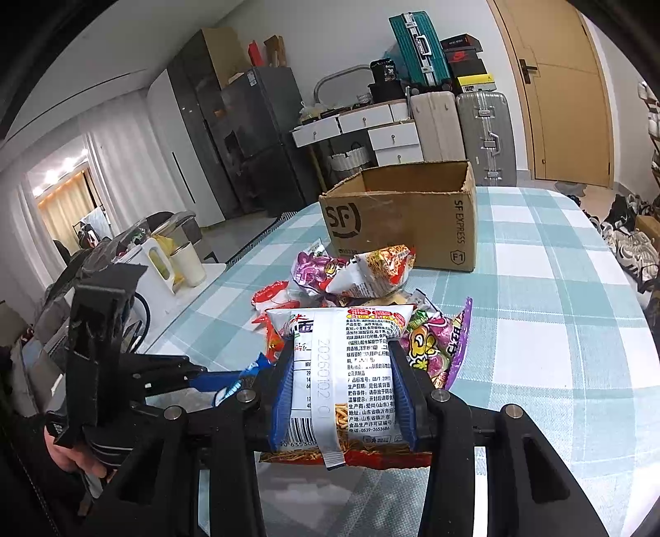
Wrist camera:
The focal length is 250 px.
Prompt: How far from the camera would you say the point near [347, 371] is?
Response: approximately 9.8 cm

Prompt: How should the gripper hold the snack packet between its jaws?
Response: Squeeze it gently from both sides so that it stays put without bursting or crushing what's inside.

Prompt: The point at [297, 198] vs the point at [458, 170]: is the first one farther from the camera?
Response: yep

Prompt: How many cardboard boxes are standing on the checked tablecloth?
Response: There is one cardboard box on the tablecloth.

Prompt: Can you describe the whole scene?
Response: A gripper is holding a snack packet over a table with a checked cloth, with more colourful packets and a cardboard box behind it. Around the table is a lived-in room with suitcases, a white desk with drawers, a dark fridge and a wooden door. Shoes are piled on the right, and there are pale curtains on the left.

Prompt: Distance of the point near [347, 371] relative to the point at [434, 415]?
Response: approximately 4.0 cm

